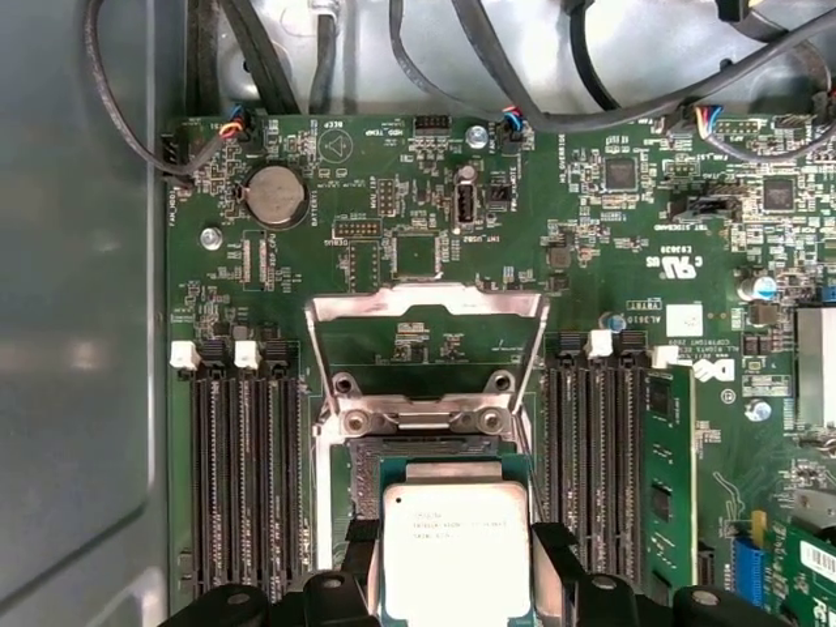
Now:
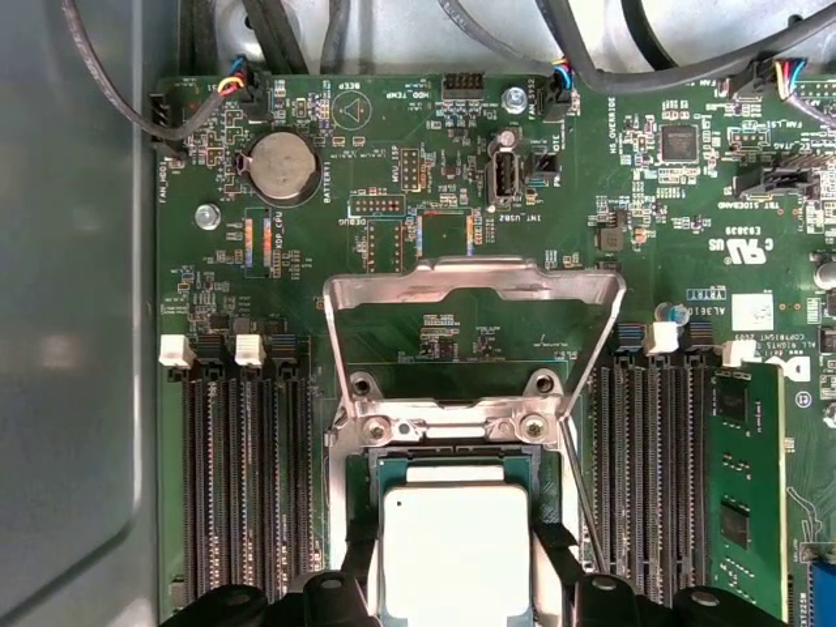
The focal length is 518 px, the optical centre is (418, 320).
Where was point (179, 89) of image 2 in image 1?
[186, 128]
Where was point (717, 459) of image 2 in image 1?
[649, 447]
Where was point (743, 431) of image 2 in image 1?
[667, 423]
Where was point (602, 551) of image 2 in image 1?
hidden
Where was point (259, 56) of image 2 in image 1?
[255, 96]
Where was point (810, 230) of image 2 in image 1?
[734, 249]
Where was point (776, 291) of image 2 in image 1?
[705, 302]
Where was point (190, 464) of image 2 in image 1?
[196, 452]
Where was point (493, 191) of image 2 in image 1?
[455, 217]
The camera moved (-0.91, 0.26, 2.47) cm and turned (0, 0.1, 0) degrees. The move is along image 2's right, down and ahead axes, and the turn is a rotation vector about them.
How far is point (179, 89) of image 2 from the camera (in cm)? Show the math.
In image 1: (186, 128)
Lens distortion: small
Without the rotation = (186, 128) rotated by (0, -0.1, 0) degrees = (185, 128)
Parallax in y = 128 − 89 = 39 px
Pixels from centre = 128 − 320 = -192 px
Depth = (focal length × move down − pixels from centre × move ahead) ÷ parallax = (518 × 0.26 − (-192) × 2.47) ÷ 39 = (134.68 − (-474.24)) ÷ 39 = 608.92 ÷ 39 = 15.6 cm
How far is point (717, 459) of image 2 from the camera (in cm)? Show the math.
In image 1: (649, 447)
Lens distortion: small
Without the rotation = (649, 447) rotated by (0, -0.1, 0) degrees = (648, 447)
Parallax in x = 648 − 717 = -69 px
Pixels from centre = 648 − 418 = 230 px
Depth = (focal length × move right − pixels from centre × move ahead) ÷ parallax = (518 × (-0.91) − 230 × 2.47) ÷ (-69) = (-471.38 − 568.1) ÷ (-69) = -1039.48 ÷ (-69) = 15.1 cm
